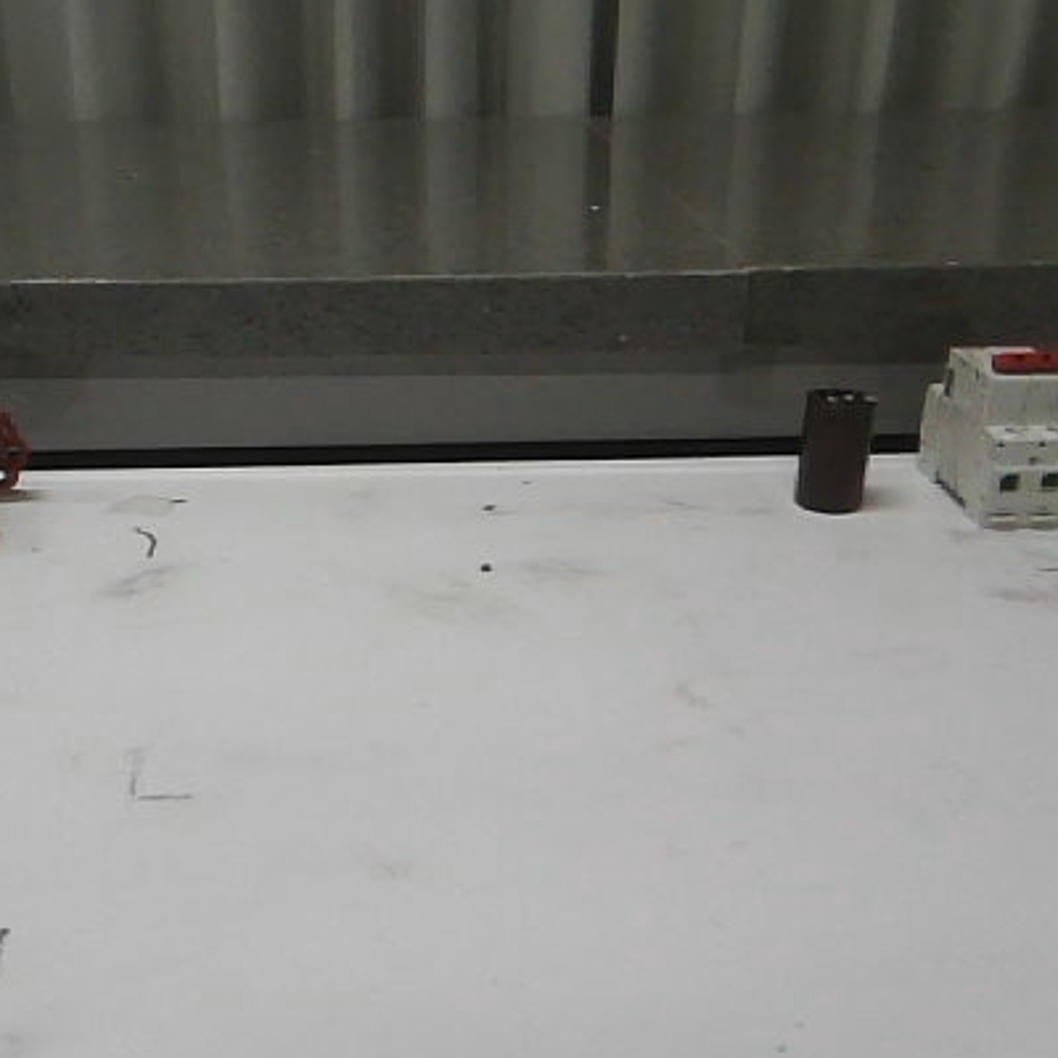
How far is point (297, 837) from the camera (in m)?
0.385
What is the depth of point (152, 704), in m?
0.455
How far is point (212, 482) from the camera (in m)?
0.643
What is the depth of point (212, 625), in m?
0.508
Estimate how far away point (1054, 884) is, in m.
0.361
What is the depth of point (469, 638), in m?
0.497
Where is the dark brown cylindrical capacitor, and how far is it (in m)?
(837, 427), 0.575 m
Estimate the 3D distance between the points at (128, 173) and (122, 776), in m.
0.956
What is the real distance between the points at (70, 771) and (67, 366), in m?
0.277
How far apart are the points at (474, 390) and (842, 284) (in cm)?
18.3
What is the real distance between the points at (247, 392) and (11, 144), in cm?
77.9
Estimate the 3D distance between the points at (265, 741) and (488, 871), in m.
0.099
